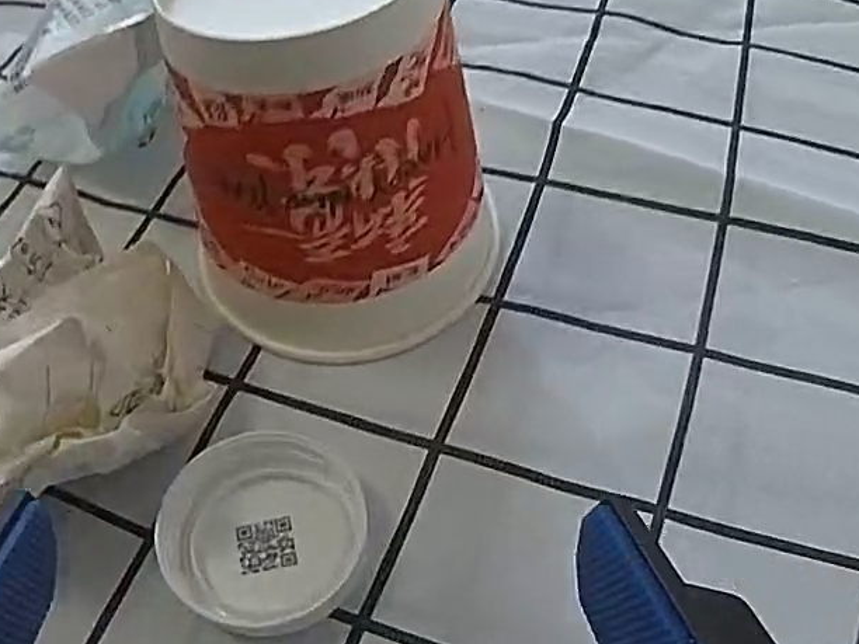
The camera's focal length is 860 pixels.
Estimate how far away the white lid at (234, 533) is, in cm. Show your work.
True span ≈ 4.1 cm
Endpoints: (156, 533), (367, 533)
Span in pixels = 367 − 156 = 211 px
Distance from the camera = focal length × true span ÷ span in pixels = 860 × 4.1 ÷ 211 = 16.7 cm
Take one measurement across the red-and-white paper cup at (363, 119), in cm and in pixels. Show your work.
True span ≈ 5.5 cm
Endpoints: (185, 160), (466, 97)
Span in pixels = √((466 − 185)² + (160 − 97)²) = 288 px
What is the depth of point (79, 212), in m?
0.180
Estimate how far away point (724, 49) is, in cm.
23.0
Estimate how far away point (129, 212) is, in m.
0.229
